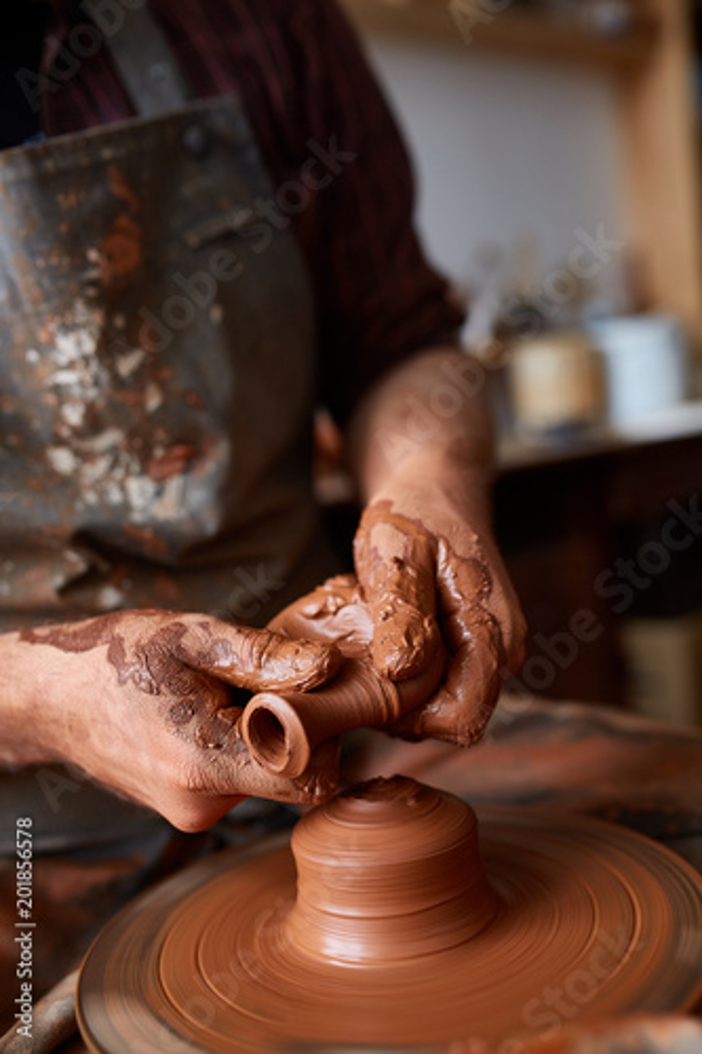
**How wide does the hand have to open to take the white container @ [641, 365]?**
Around 0.11m across.

